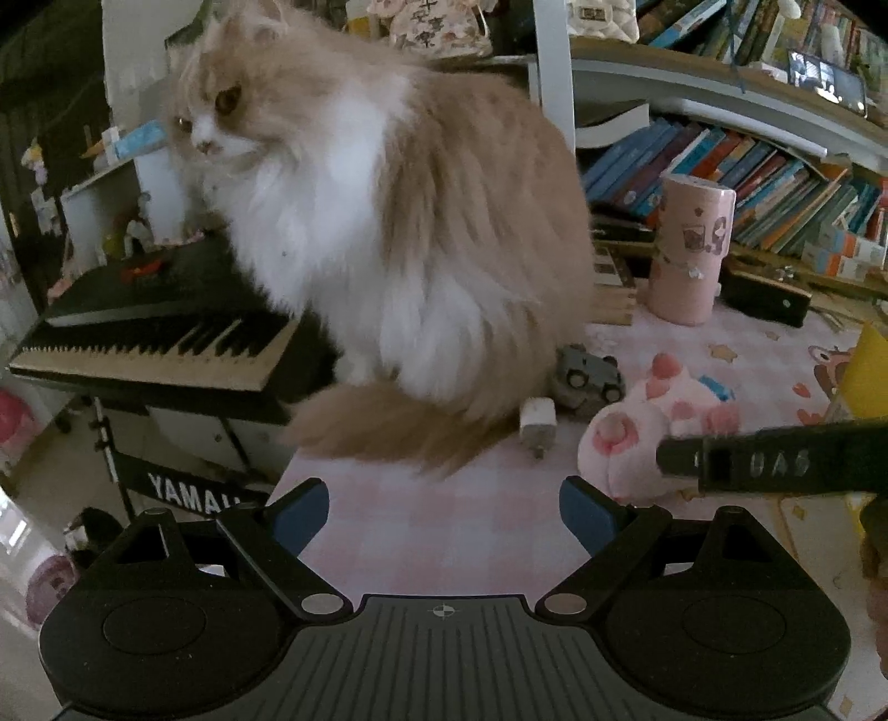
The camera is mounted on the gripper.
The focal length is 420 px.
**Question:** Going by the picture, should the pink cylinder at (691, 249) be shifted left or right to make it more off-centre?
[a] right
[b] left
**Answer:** a

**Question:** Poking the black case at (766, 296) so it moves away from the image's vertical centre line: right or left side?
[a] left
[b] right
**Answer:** a

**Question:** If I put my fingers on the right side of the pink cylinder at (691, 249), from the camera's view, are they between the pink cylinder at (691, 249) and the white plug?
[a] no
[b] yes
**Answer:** a

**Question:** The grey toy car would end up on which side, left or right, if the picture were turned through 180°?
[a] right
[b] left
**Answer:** b

